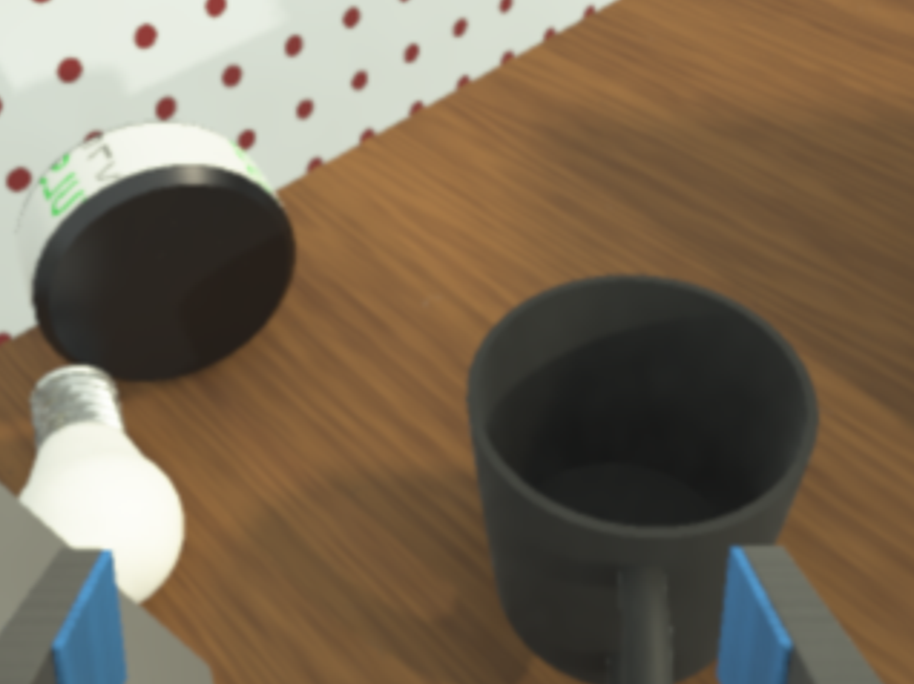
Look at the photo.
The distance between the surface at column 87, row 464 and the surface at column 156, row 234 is 7.4 cm.
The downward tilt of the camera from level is 46 deg.
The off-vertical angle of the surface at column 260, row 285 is 0 deg.
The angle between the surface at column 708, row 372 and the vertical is 3 deg.
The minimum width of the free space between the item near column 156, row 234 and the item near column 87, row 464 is 0.8 cm.
